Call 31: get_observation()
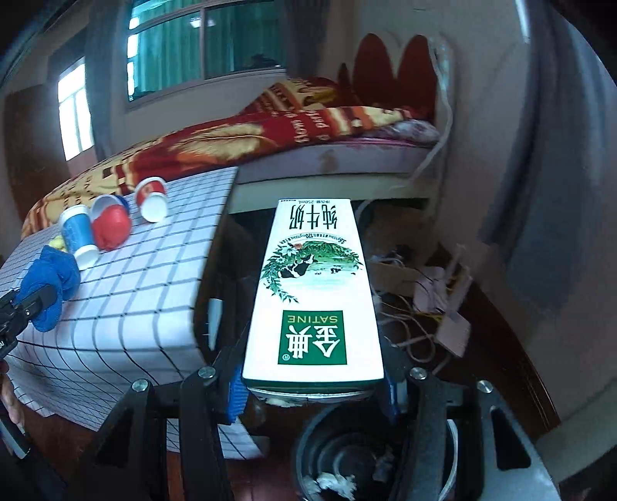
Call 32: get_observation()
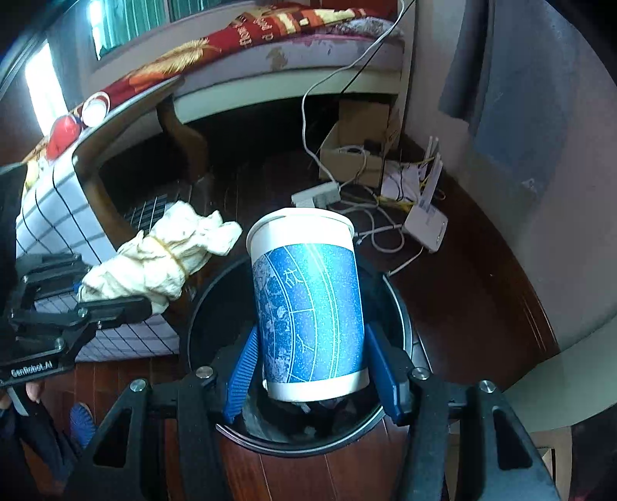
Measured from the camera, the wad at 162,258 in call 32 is 4.8 inches away.
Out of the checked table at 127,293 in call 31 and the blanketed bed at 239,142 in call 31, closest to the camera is the checked table.
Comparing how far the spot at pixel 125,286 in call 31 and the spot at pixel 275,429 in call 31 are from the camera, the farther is the spot at pixel 275,429 in call 31.
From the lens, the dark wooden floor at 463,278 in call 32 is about 20.3 inches away.
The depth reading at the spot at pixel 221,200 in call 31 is 15.1 inches.
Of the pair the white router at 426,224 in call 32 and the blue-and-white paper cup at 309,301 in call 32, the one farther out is the white router.
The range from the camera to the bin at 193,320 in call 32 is 9.3 inches.
